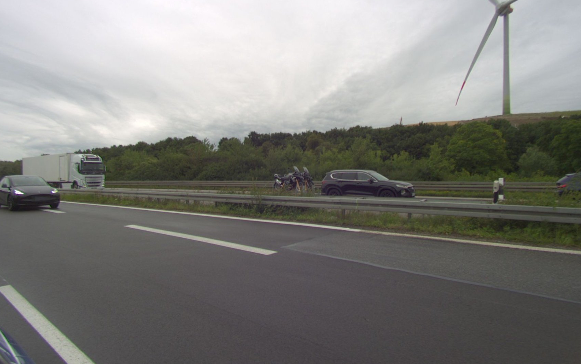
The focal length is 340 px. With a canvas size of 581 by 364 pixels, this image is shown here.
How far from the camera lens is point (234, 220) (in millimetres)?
11280

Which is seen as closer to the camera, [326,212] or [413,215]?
[413,215]

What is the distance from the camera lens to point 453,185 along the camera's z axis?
2437 cm

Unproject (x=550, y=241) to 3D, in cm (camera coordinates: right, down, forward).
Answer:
(515, 114, 703)

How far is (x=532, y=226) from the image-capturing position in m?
7.85

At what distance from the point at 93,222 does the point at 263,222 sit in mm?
5839

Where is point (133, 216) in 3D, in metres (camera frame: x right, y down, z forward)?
(-5.94, 1.28, 12.67)

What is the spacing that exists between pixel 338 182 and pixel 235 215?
23.5ft

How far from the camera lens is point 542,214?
7.26 m

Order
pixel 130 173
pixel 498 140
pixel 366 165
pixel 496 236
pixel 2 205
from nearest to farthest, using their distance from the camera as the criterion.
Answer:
pixel 496 236
pixel 2 205
pixel 366 165
pixel 130 173
pixel 498 140

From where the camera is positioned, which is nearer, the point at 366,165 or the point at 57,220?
the point at 57,220

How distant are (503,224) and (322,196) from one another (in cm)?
553

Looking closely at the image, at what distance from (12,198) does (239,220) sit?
43.3ft

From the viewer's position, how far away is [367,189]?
55.3ft

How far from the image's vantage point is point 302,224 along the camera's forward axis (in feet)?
33.4

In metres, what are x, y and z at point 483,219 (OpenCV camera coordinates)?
(4.58, 0.86, 8.36)

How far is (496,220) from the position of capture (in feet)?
26.5

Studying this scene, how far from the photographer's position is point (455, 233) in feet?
26.4

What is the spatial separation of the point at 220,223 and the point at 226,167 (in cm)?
2939

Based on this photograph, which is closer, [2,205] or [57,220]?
[57,220]

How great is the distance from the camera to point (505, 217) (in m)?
7.71

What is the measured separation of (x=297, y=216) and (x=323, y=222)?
3.30 feet

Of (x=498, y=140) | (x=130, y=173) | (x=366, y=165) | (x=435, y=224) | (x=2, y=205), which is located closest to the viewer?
(x=435, y=224)
